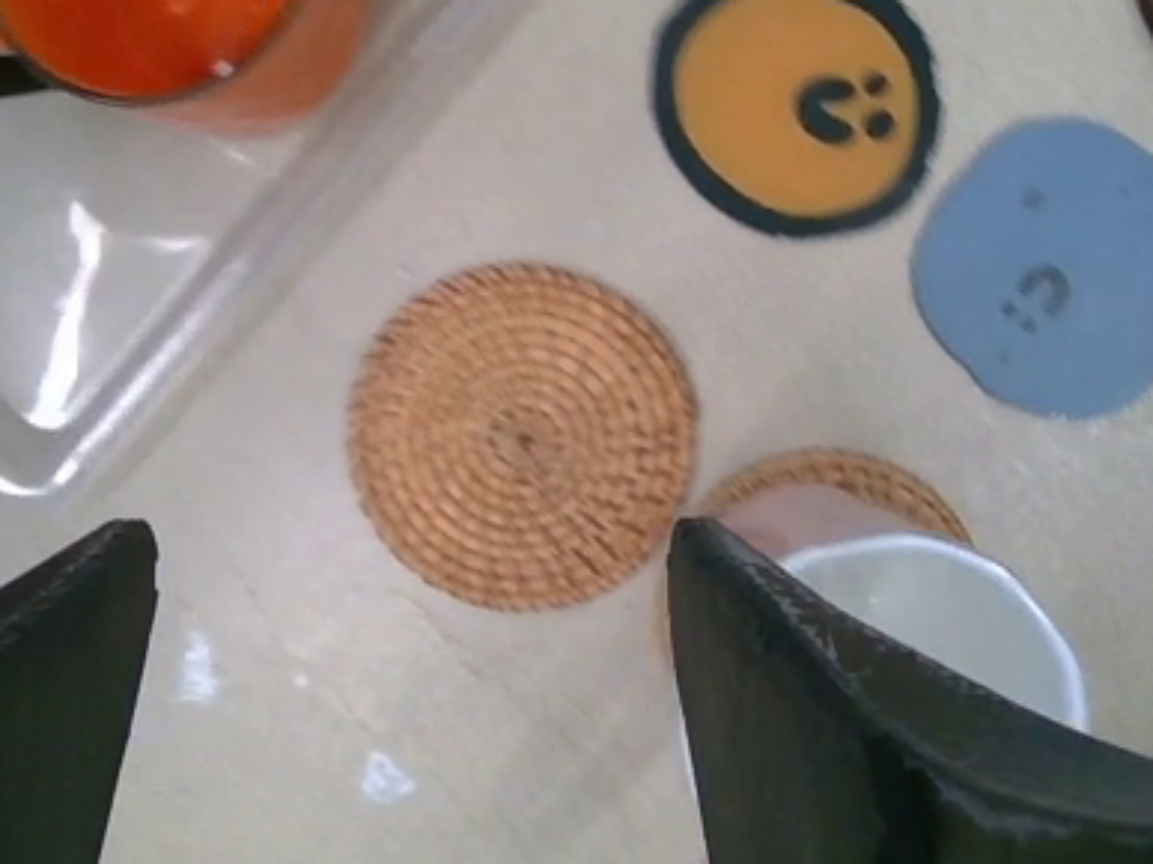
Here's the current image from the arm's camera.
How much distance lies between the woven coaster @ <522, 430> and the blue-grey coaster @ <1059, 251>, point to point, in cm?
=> around 17.1 centimeters
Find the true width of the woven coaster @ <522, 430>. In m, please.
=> around 0.107 meters
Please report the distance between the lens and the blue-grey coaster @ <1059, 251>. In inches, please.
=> around 13.7 inches
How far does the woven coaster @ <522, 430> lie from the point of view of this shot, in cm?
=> around 36.1 centimeters
